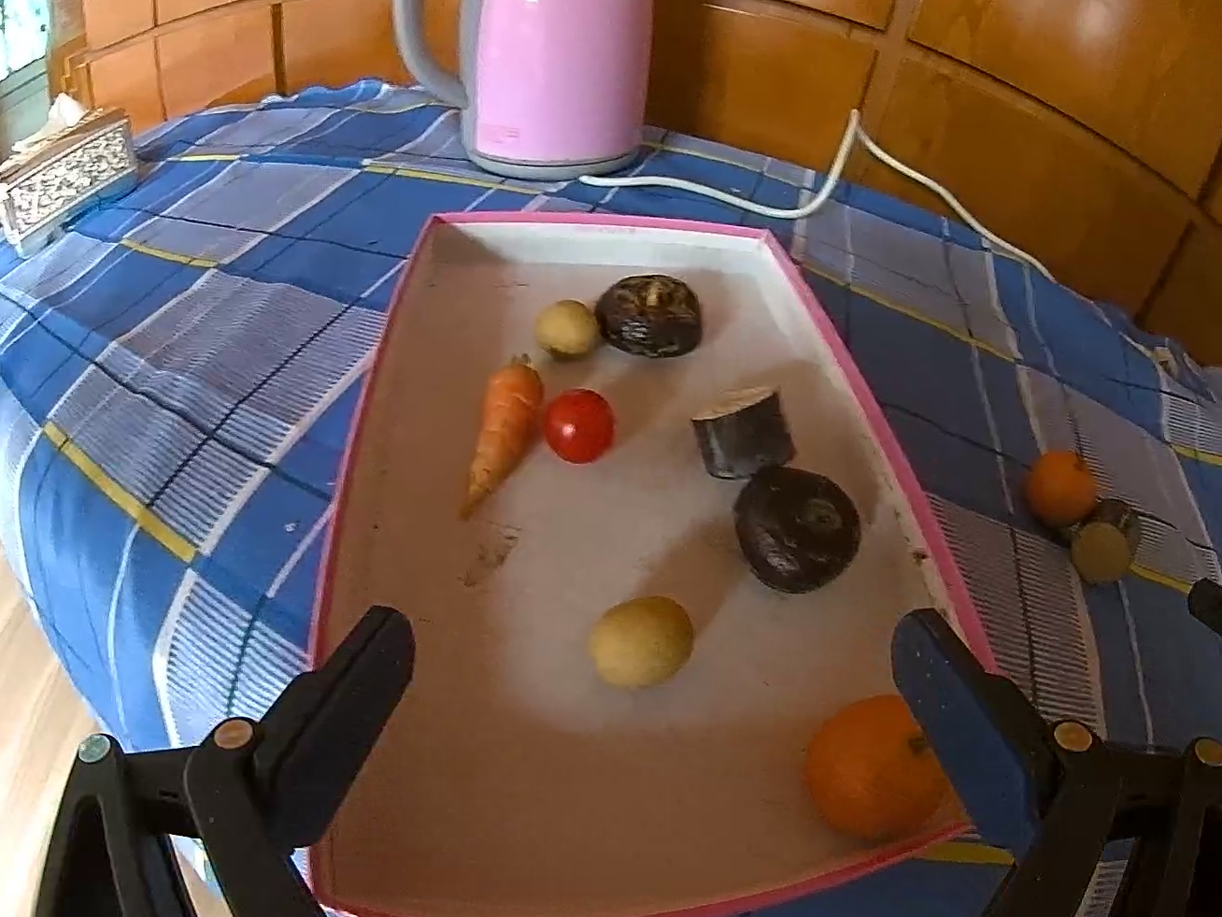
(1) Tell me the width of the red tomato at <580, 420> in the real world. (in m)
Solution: About 0.024 m
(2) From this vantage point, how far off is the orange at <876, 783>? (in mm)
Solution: About 115 mm
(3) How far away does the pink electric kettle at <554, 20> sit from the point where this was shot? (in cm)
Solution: About 30.4 cm
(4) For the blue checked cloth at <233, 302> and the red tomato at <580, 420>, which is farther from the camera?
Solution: The blue checked cloth
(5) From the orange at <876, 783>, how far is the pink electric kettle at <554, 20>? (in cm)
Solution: About 42.7 cm
